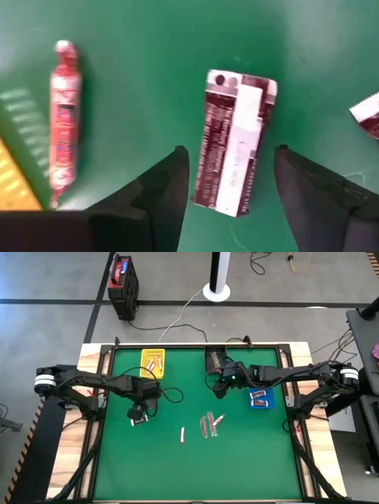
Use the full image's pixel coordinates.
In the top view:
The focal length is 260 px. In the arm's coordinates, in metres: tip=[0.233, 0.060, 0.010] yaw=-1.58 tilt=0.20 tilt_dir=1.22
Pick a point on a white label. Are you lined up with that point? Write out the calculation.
White label: at (236, 118)
Spot straight below the gripper: (234, 150)
Error right in the image ≈ 0.001 m
Error up in the image ≈ 0.015 m
Image right, in the arm's axes = (cos(yaw), sin(yaw)) = (cos(-1.58), sin(-1.58)) = (-0.009, -1.000)
Image up, in the arm's axes = (-sin(yaw), cos(yaw)) = (1.000, -0.009)
Move = error right · image right + error up · image up = 0.001 · (-0.009, -1.000) + 0.015 · (1.000, -0.009) = (0.015, -0.001) m
Goal = tip + move = (0.233, 0.060) + (0.015, -0.001) = (0.248, 0.059) m
Distance to move = √(0.015² + (-0.001)²) = 0.015 m
Lined up (within 0.02 m)? 0.015 < 0.02, so yes
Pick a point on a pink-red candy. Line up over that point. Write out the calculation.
Pink-red candy: at (65, 133)
Spot straight below the gripper: (234, 150)
Error right in the image ≈ -0.085 m
Error up in the image ≈ 0.003 m
Image right, in the arm's axes = (cos(yaw), sin(yaw)) = (cos(-1.58), sin(-1.58)) = (-0.009, -1.000)
Image up, in the arm's axes = (-sin(yaw), cos(yaw)) = (1.000, -0.009)
Move = error right · image right + error up · image up = -0.085 · (-0.009, -1.000) + 0.003 · (1.000, -0.009) = (0.004, 0.085) m
Goal = tip + move = (0.233, 0.060) + (0.004, 0.085) = (0.237, 0.145) m
Distance to move = √(0.004² + 0.085²) = 0.085 m
Lined up already (within 0.02 m)? 0.085 ≥ 0.02, so no
